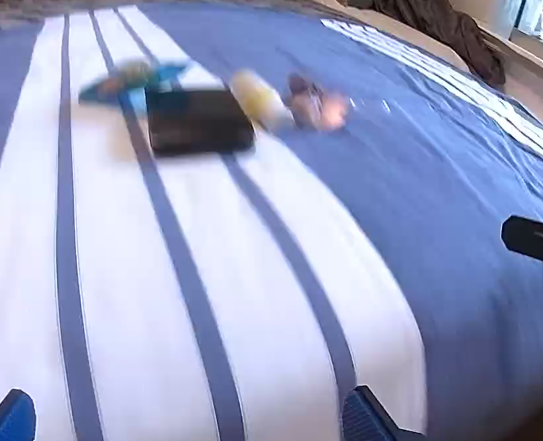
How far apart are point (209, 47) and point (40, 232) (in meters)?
0.419

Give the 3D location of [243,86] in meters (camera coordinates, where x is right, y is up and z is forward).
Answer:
(-0.020, 0.116, 0.340)

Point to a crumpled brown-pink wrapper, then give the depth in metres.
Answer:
(314,104), 0.338 metres

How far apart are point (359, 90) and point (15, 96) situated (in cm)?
37.4

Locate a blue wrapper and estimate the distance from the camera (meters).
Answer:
[135, 79], 0.300 meters

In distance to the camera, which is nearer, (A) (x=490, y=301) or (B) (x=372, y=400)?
(B) (x=372, y=400)

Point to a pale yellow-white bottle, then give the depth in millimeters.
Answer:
(258,101), 323 millimeters

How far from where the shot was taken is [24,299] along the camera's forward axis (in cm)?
15.1

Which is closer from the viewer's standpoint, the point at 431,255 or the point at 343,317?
the point at 343,317

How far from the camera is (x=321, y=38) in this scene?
739mm

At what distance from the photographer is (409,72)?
0.676 metres

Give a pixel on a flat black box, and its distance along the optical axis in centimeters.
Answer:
[200, 121], 26.7 centimeters

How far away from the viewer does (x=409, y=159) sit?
0.318 metres

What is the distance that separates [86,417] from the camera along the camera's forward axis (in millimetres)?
123

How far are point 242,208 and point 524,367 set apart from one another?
8.16 inches

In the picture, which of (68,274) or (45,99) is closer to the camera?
(68,274)

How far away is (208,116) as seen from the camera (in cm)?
27.3

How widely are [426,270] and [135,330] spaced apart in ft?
0.512

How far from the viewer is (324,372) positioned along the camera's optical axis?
159 mm

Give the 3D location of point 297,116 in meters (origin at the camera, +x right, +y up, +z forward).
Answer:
(0.023, 0.087, 0.334)

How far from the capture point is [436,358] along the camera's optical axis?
184mm
